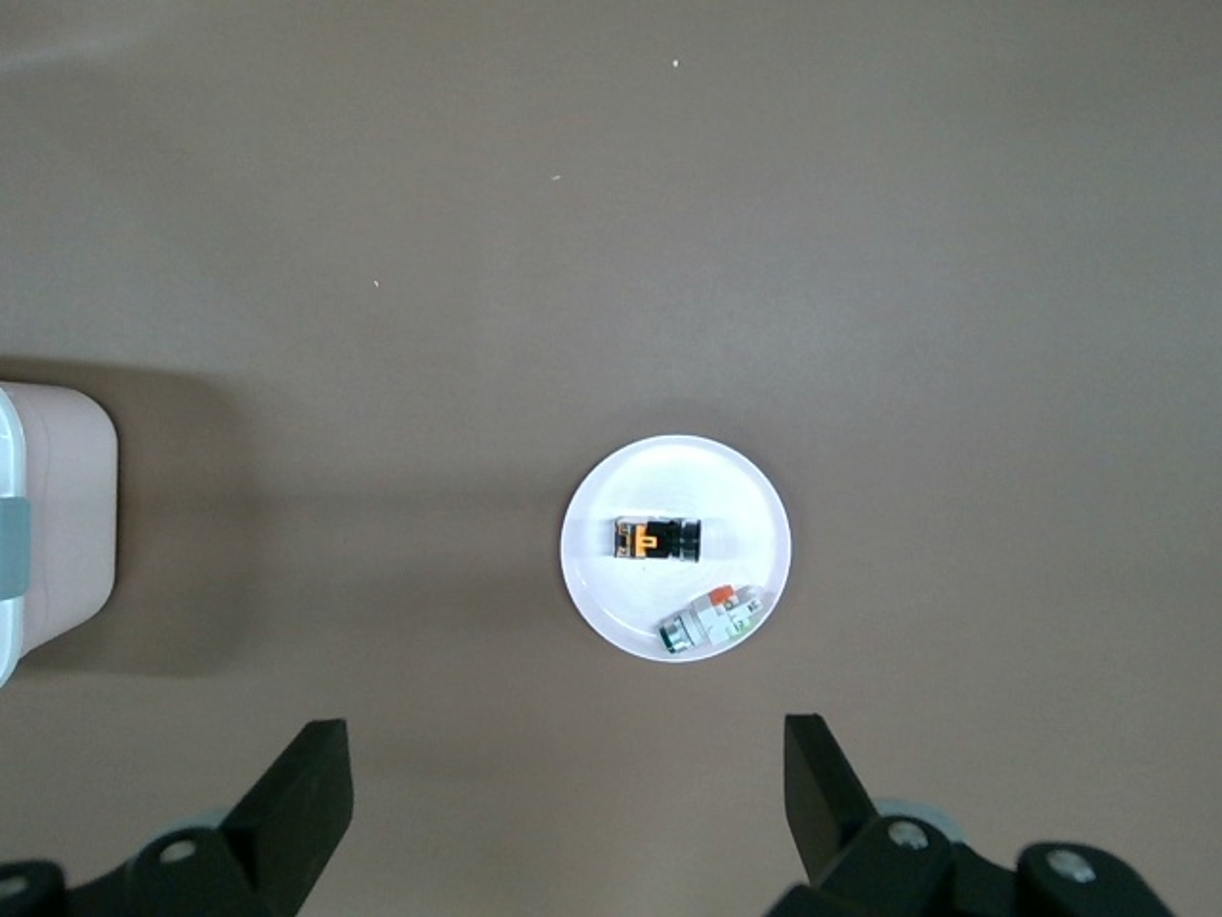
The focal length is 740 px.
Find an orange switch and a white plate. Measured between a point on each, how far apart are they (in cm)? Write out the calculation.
Orange switch: at (659, 539), depth ≈ 57.0 cm
White plate: at (594, 514), depth ≈ 60.4 cm
Offset across the image ≈ 5.4 cm
Depth offset = 60.4 - 57.0 = 3.4 cm
Straight-line distance = √(offset across the image² + depth offset²) = √(5.4² + 3.4²) = 6.4 cm
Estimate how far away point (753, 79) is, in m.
0.576
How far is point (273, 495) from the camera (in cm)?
61.0
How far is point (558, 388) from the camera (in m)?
0.599
